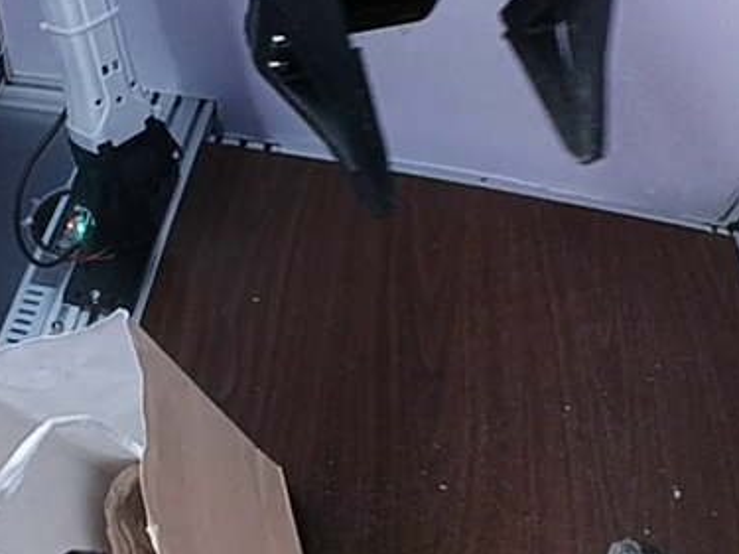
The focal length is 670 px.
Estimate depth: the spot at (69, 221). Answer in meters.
0.643

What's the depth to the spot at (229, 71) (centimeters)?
75.3

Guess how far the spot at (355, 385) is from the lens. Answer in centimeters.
59.8

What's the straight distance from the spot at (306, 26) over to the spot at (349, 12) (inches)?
1.9

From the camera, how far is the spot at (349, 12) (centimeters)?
22.2

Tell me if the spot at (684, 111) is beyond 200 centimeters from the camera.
No

